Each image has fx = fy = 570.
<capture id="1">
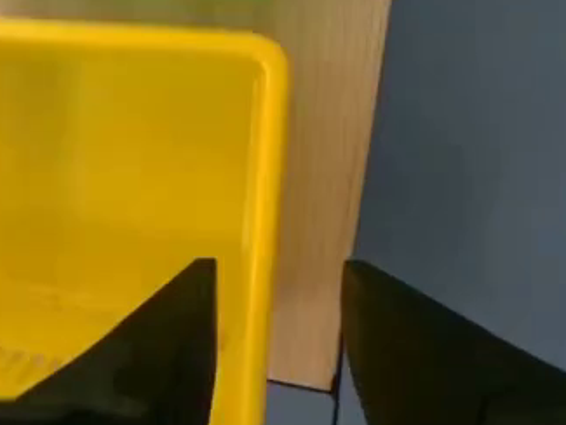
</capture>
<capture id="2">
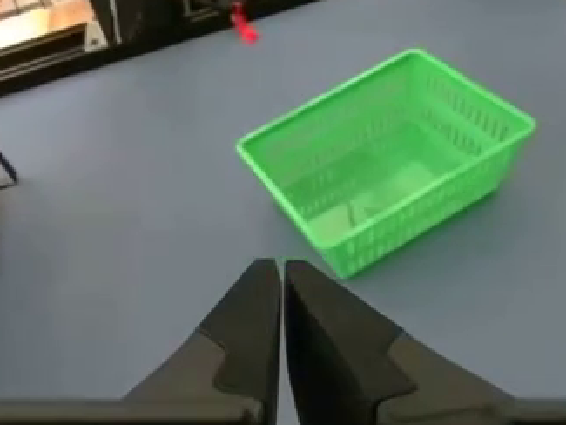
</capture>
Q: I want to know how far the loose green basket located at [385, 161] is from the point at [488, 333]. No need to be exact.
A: About 0.14 m
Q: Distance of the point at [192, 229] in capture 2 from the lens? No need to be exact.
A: About 0.41 m
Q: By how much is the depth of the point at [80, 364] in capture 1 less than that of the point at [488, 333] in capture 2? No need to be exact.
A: 0.26 m
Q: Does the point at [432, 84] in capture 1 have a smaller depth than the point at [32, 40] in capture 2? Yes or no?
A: Yes
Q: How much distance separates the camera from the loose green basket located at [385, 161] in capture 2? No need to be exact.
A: About 0.42 m
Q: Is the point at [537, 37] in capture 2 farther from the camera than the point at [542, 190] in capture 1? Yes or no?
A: Yes
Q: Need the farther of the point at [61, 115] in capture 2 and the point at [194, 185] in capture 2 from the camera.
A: The point at [61, 115] in capture 2
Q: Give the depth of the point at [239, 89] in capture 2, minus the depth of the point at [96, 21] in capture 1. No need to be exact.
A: 0.30 m
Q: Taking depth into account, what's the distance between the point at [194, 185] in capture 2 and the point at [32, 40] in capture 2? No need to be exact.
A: About 0.32 m
